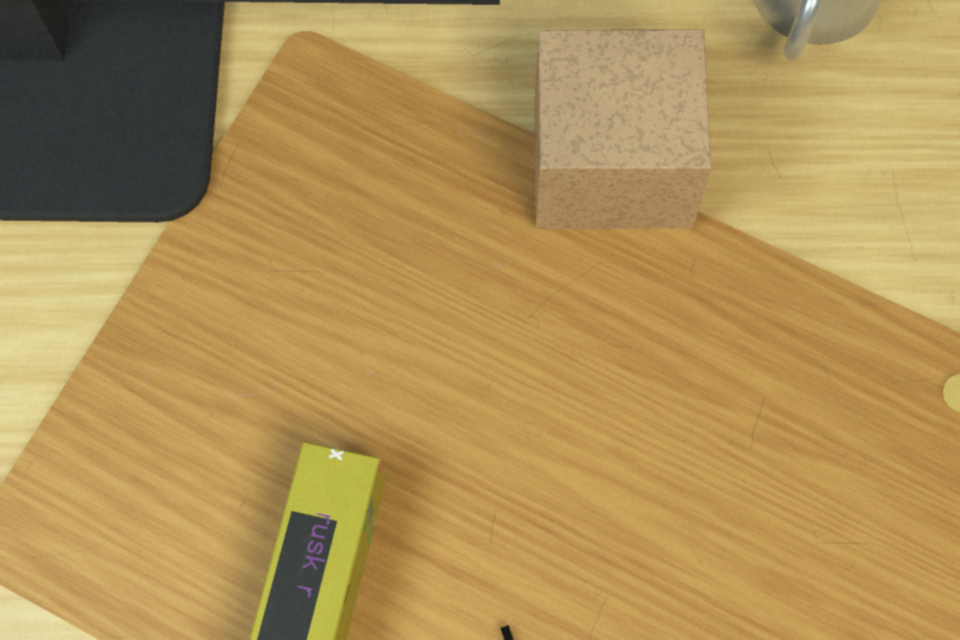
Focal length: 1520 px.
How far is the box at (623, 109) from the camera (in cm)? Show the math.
Real size ≈ 10.3 cm
Opposite edges: (623, 30), (623, 228)
Apparent size = 228 - 30 = 198 px
Distance = focal length × real size / apparent size = 1520 × 10.3 / 198 = 79.1 cm
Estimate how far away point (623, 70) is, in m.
0.744
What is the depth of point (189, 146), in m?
0.805
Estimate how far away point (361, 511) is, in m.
0.704
